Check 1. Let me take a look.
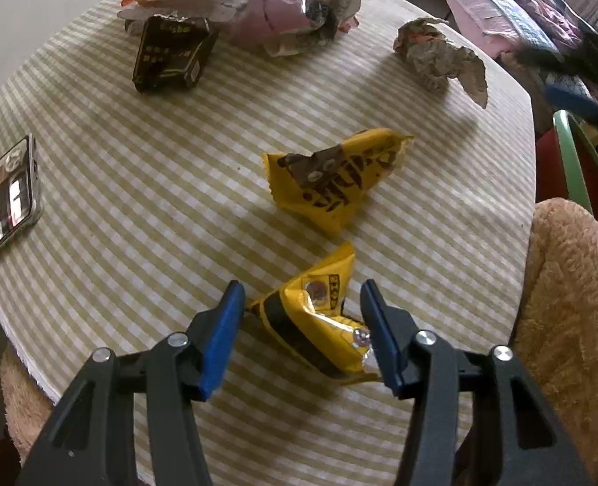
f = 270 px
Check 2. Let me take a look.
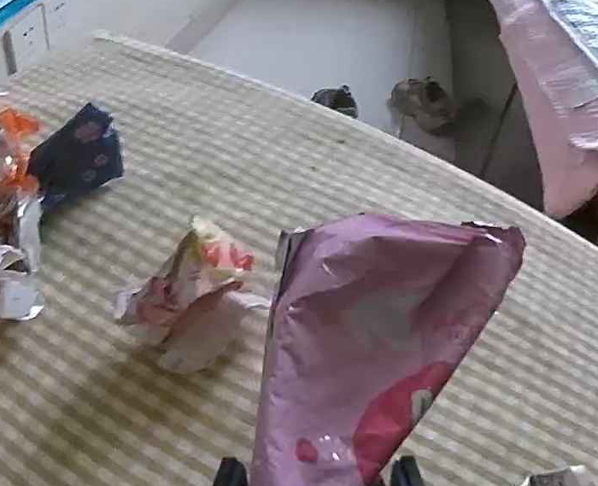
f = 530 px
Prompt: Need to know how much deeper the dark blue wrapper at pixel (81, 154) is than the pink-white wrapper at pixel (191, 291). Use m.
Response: 0.068 m

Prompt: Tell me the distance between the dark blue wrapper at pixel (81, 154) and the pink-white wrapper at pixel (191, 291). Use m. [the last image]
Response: 0.130 m

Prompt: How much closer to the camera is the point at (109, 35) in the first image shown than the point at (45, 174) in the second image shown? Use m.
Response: 0.116 m

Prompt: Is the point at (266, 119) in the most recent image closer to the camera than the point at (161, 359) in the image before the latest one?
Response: no

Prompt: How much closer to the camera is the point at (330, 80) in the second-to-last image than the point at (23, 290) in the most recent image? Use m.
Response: 0.059 m

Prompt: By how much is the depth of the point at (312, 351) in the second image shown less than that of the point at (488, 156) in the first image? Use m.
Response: 0.072 m

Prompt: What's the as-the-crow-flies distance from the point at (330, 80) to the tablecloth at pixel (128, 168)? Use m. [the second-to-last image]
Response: 0.151 m

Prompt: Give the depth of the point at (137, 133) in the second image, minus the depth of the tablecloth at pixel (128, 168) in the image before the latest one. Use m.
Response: 0.223 m

